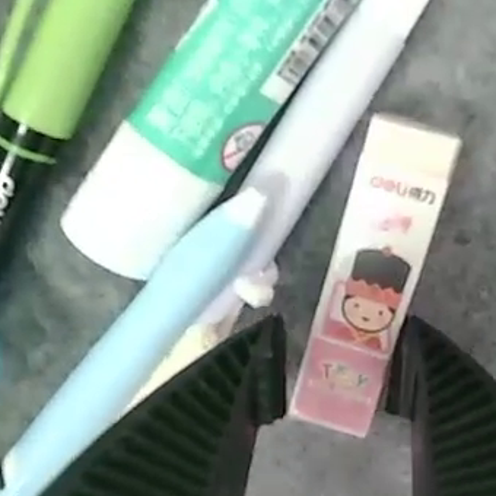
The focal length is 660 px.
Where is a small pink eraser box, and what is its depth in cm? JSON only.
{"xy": [387, 237], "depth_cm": 12.3}
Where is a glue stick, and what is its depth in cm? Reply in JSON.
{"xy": [258, 76], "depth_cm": 10.9}
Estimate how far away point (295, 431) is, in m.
0.141
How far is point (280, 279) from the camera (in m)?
0.133
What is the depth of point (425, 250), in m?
0.123
